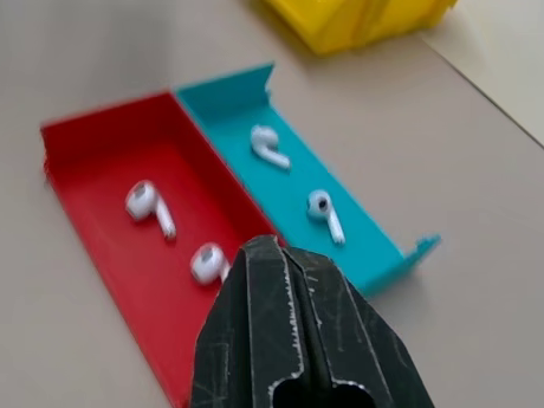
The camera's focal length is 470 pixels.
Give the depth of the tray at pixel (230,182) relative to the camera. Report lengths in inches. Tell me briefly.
The depth of the tray at pixel (230,182) is 9.4 in.
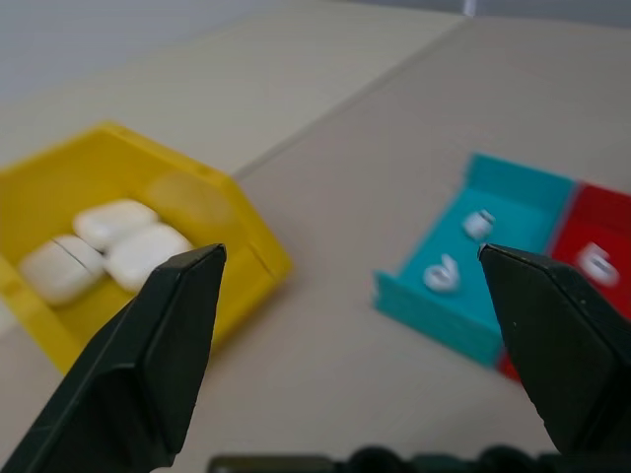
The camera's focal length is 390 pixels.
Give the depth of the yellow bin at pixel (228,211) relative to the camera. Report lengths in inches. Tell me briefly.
The depth of the yellow bin at pixel (228,211) is 8.4 in.
